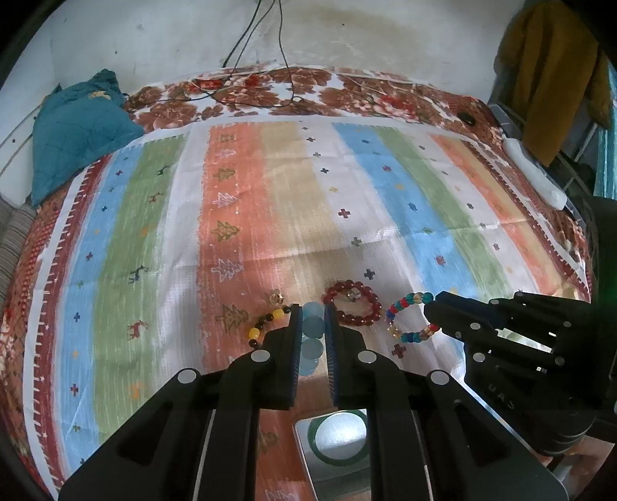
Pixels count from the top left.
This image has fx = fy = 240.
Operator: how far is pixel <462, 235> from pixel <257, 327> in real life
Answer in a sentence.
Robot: Between pixel <257, 327> and pixel <462, 235>, the distance is 0.397 metres.
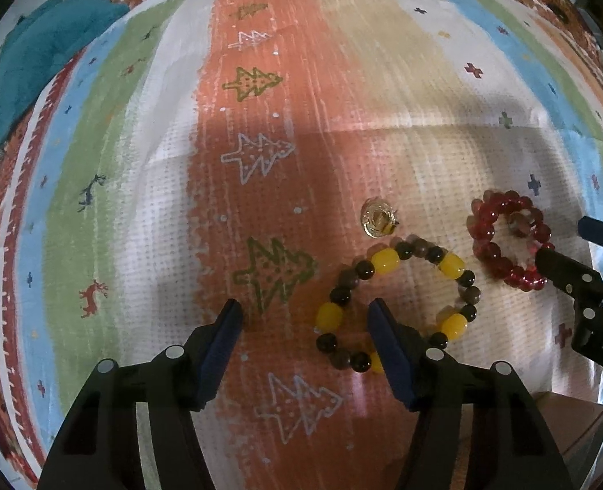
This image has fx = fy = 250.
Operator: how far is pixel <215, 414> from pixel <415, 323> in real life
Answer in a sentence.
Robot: Between pixel <415, 323> and pixel <215, 414>, the distance is 0.112 metres.
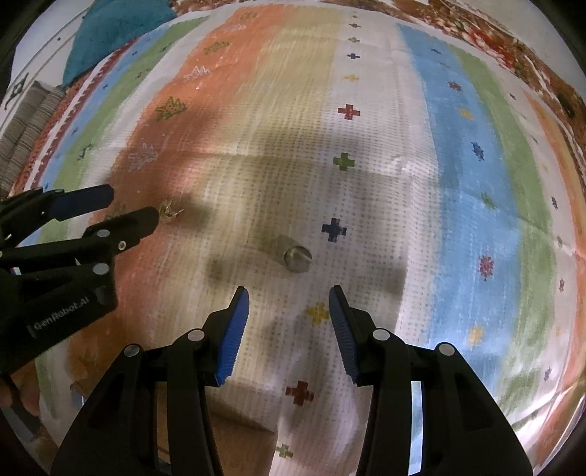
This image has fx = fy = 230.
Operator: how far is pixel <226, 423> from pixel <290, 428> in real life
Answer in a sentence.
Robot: Between pixel <290, 428> and pixel <226, 423>, the distance is 0.048 metres.
